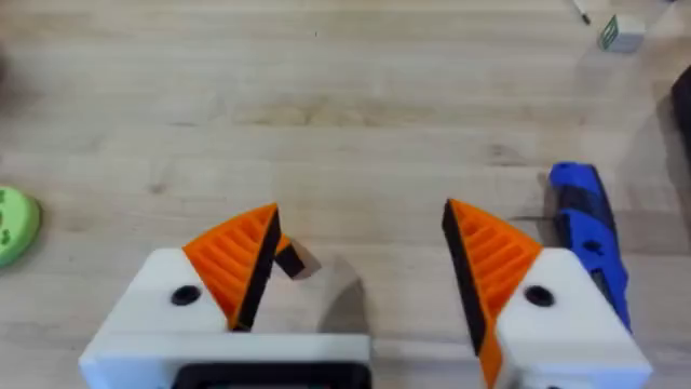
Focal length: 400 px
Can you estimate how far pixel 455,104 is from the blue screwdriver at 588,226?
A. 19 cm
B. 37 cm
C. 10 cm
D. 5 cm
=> A.
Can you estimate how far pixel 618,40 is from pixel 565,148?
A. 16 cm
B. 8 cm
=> A.
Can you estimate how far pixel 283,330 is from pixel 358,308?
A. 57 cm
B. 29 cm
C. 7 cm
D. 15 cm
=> C.
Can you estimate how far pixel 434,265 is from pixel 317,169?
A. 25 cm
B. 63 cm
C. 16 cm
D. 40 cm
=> C.
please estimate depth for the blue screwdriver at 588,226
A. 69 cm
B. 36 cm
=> B.
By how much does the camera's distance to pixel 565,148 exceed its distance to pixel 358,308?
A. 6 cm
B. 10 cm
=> A.
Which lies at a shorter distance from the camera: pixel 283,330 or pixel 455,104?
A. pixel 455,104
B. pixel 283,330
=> B.
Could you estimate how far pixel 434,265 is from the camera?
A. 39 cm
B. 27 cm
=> A.
